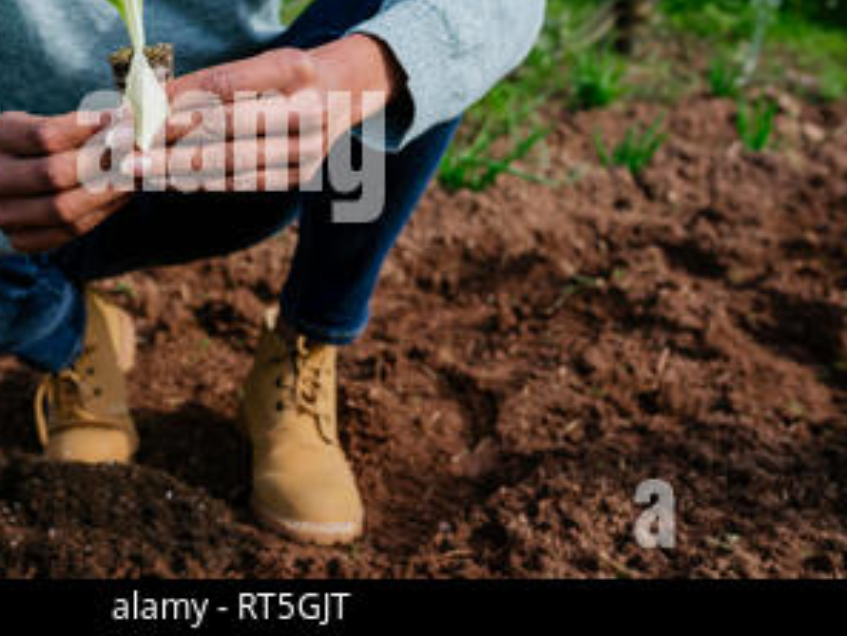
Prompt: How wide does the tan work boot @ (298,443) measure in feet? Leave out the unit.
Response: 0.3

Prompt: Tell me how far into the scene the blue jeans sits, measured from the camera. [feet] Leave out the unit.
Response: 5.5

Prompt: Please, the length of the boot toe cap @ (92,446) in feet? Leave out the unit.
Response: 0.3

